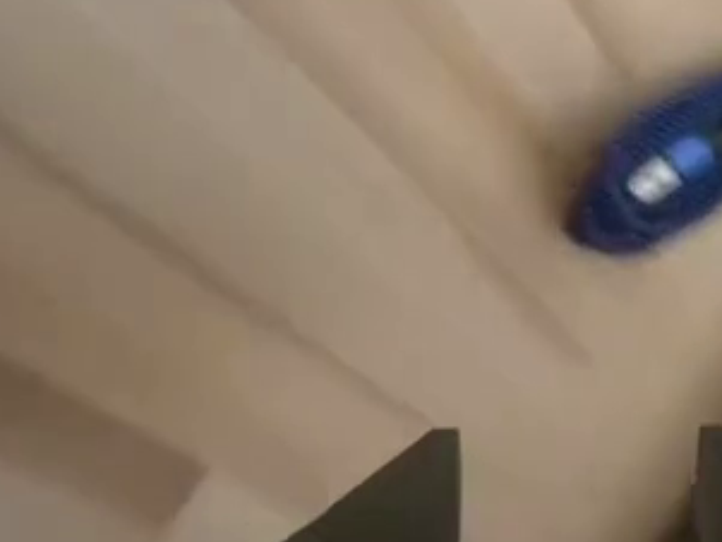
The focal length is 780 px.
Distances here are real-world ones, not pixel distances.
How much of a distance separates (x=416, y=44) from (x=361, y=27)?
1.1cm

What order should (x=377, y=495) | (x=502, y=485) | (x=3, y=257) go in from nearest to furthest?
1. (x=377, y=495)
2. (x=3, y=257)
3. (x=502, y=485)

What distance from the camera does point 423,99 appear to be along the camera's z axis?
5.78 inches

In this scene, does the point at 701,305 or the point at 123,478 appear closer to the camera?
the point at 123,478

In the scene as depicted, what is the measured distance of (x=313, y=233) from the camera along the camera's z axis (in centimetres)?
14.2

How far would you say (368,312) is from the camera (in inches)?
5.85

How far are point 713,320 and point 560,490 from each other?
0.061 meters

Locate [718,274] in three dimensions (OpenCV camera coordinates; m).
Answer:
(0.091, 0.000, 0.186)

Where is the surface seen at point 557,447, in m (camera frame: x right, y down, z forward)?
(0.045, 0.041, 0.173)

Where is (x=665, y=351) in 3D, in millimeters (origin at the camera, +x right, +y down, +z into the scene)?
(75, 20, 182)

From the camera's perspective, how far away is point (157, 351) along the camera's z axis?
134 mm

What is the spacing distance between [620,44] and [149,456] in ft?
0.404

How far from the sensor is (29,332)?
0.127 meters

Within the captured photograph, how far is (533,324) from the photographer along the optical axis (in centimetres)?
16.5

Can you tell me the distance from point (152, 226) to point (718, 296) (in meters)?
0.136

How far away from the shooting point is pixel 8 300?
12.5 cm

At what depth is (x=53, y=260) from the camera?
12.7cm

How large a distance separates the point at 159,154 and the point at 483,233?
0.062 m

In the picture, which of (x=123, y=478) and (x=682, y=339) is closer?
(x=123, y=478)

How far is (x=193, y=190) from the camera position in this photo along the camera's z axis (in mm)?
133

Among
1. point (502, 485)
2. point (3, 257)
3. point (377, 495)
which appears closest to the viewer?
point (377, 495)

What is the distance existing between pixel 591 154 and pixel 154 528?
0.112 metres

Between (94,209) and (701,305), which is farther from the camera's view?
(701,305)
